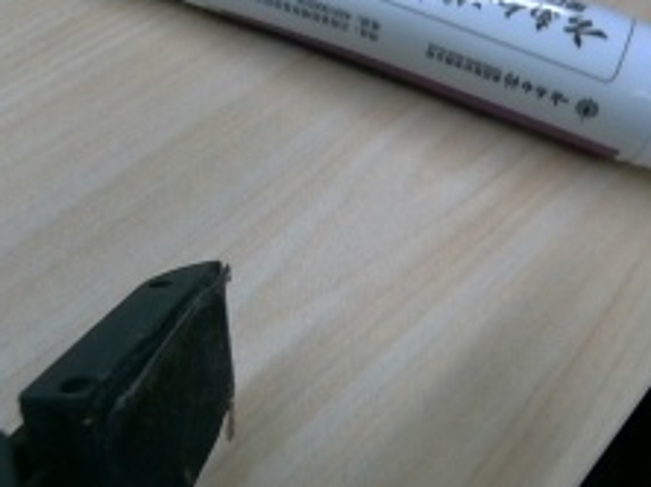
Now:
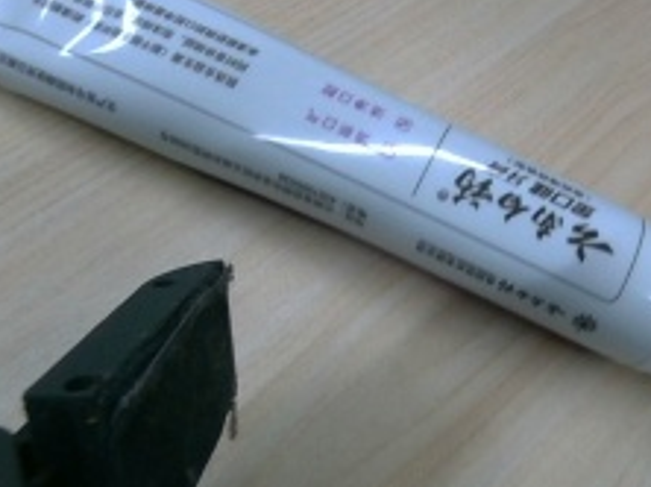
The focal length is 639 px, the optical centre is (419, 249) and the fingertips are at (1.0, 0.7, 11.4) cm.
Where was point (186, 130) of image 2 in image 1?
out of view
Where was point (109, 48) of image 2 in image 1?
out of view
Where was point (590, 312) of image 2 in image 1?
[591, 95]
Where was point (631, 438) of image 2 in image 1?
[642, 234]
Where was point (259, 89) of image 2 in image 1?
out of view
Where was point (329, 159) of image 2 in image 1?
out of view
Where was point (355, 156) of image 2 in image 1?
out of view
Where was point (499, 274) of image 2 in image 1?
[505, 68]
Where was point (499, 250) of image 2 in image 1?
[503, 44]
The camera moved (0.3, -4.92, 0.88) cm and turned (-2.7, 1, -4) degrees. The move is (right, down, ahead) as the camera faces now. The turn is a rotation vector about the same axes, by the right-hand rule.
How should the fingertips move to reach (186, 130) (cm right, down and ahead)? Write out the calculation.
Match in image 1: out of view, so can't triangulate
Depth ~ 13.0 cm
Right of the camera = (x - centre x) * depth / focal length = (186 - 419) * 13.0 / 639 = -4.7 cm
Down from the camera = (y - centre y) * depth / focal length = (130 - 249) * 13.0 / 639 = -2.4 cm
From the fingertips = (right, down, depth) - fingertips = (-4.7, -2.4, 13.0) - (1.0, 0.7, 11.4) = (-5.7, -3.1, 1.6) cm
Is that point where the fingertips would close? no
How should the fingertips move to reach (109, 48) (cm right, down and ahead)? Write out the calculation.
Match in image 1: out of view, so can't triangulate
Depth ~ 13.1 cm
Right of the camera = (x - centre x) * depth / focal length = (109 - 419) * 13.1 / 639 = -6.4 cm
Down from the camera = (y - centre y) * depth / focal length = (48 - 249) * 13.1 / 639 = -4.1 cm
From the fingertips = (right, down, depth) - fingertips = (-6.4, -4.1, 13.1) - (1.0, 0.7, 11.4) = (-7.4, -4.8, 1.7) cm
Is that point where the fingertips would close? no
